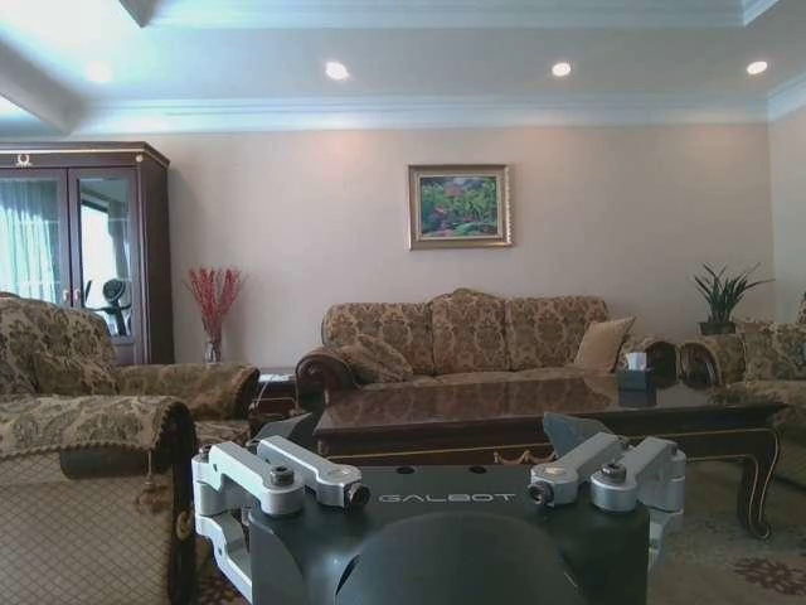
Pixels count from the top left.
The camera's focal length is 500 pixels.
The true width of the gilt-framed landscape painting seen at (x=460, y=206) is 75cm.
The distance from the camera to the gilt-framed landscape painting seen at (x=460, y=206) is 371cm.
